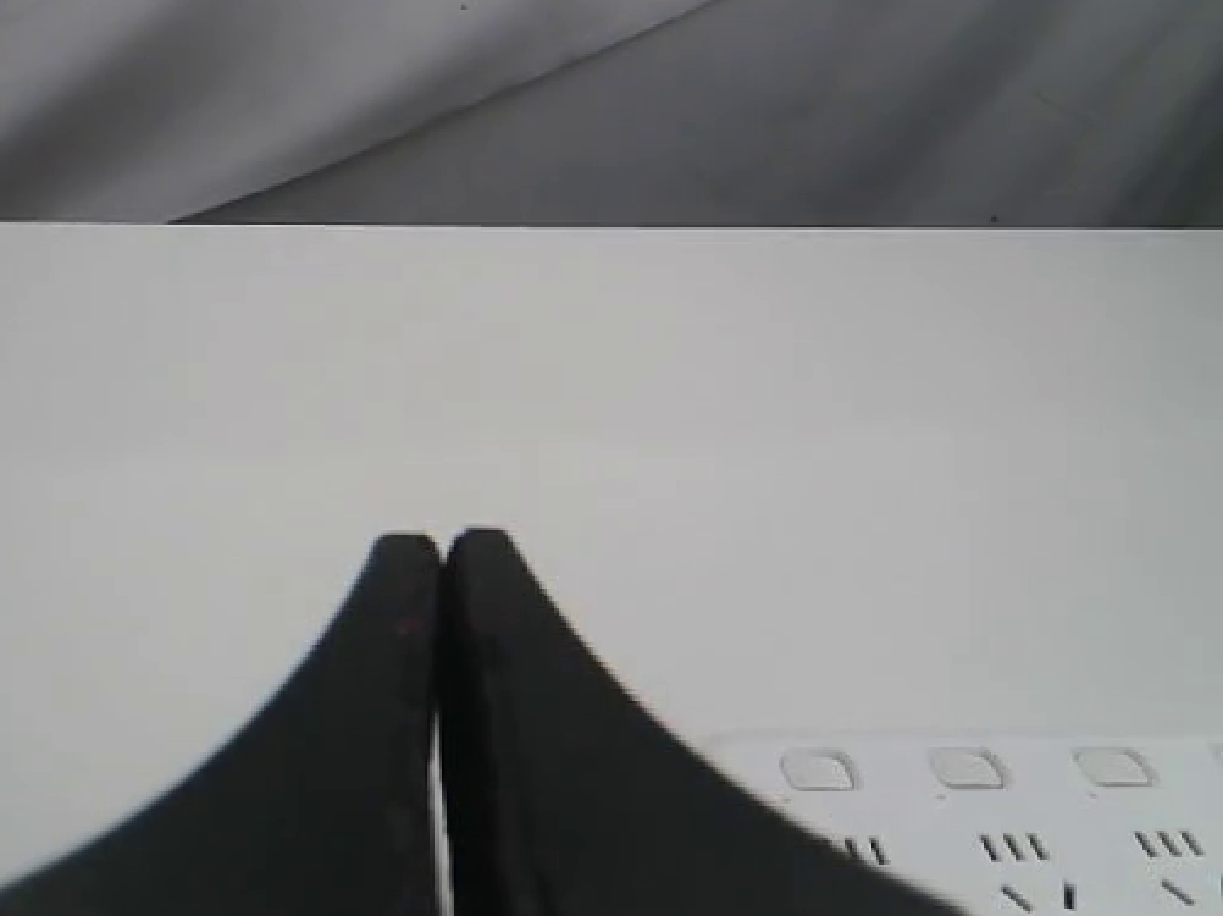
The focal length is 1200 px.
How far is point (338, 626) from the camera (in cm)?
9.5
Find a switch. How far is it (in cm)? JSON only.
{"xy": [809, 768], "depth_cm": 32.6}
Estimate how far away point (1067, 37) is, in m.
1.020
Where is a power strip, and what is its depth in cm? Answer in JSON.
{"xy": [1080, 846], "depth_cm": 30.8}
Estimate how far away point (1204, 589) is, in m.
0.451
